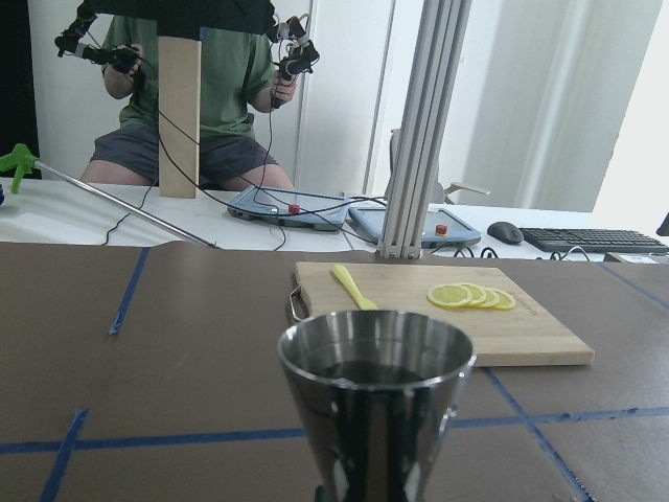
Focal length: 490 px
* **the point at (286, 418) depth estimate:** 0.429 meters
* **estimated depth of the point at (188, 348):** 0.508 meters
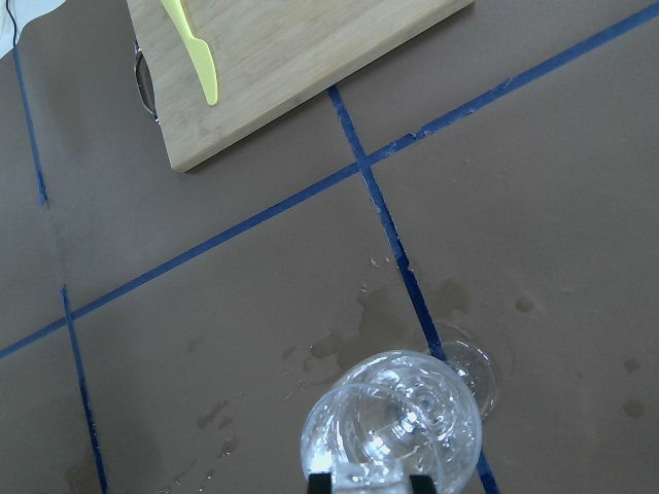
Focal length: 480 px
* **the point at (239, 428) depth estimate:** 0.454 meters
* **estimated depth of the point at (457, 109):** 0.396 meters
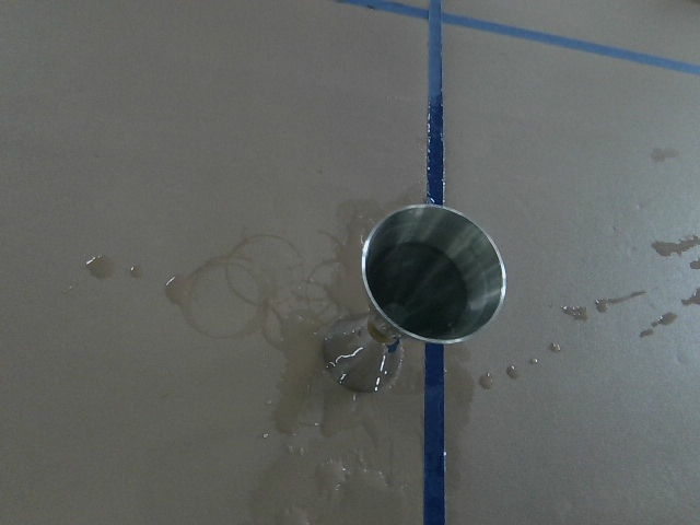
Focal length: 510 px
* **the point at (132, 133) depth estimate:** 0.294 meters
* **estimated depth of the point at (30, 186):** 0.272 meters
